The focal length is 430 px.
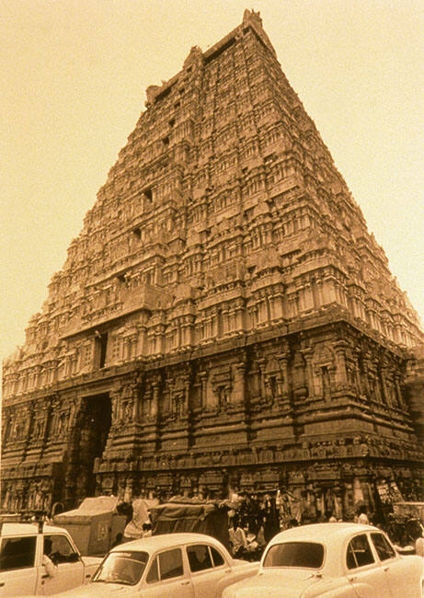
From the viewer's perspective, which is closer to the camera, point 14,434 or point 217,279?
point 217,279

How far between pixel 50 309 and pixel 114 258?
31.5 feet

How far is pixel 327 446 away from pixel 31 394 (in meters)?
24.0

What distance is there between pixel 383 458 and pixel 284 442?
13.2 feet

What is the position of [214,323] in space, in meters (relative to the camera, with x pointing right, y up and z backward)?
(0.16, -1.39, -24.62)

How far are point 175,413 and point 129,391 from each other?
11.5 feet

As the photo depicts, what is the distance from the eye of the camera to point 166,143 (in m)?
41.3

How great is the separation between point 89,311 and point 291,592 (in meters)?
28.6

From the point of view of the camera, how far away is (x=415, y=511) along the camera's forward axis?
1644cm

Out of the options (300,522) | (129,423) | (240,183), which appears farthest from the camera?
(240,183)

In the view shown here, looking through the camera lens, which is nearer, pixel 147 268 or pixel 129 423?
pixel 129 423

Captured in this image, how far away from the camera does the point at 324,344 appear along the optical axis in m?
19.6

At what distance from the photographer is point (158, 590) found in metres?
6.68

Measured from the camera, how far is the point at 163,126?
42.2 m

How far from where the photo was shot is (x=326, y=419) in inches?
720

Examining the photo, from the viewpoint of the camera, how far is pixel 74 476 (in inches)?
1065

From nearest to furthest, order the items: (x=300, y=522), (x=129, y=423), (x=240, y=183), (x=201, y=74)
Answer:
(x=300, y=522) < (x=129, y=423) < (x=240, y=183) < (x=201, y=74)

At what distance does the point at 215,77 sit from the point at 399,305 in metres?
28.2

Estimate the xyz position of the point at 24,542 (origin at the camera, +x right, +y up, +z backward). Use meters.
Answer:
(-3.52, -4.56, -8.09)

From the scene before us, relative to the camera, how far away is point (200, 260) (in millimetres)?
28516

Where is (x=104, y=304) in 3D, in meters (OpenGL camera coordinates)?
(-7.91, -0.37, -31.69)

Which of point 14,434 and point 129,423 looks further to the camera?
point 14,434

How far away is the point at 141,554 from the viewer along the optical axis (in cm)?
706
